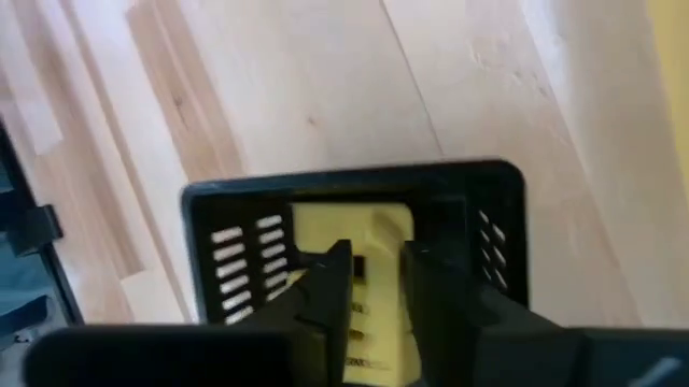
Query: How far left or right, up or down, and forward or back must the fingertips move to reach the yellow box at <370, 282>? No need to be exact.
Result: left by 0 cm, down by 1 cm and back by 0 cm
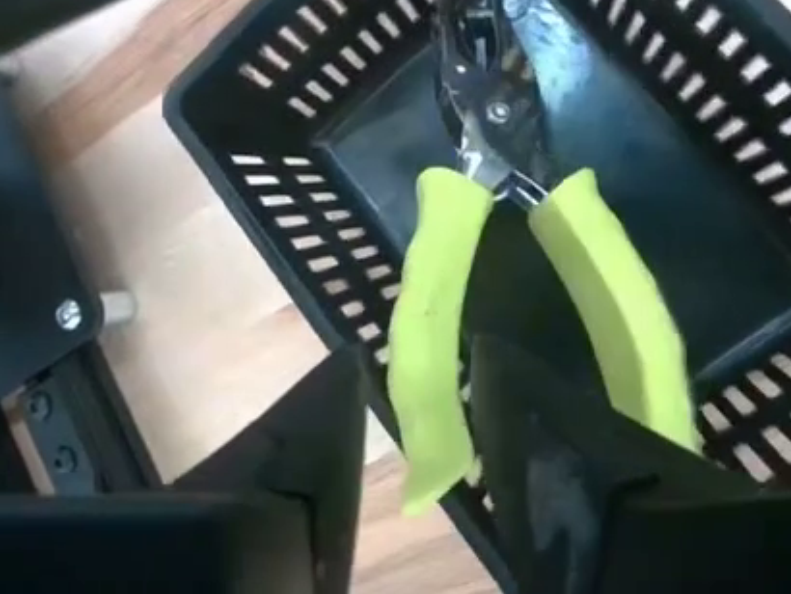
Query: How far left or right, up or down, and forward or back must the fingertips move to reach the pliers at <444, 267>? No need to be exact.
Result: right by 1 cm, up by 1 cm and forward by 3 cm
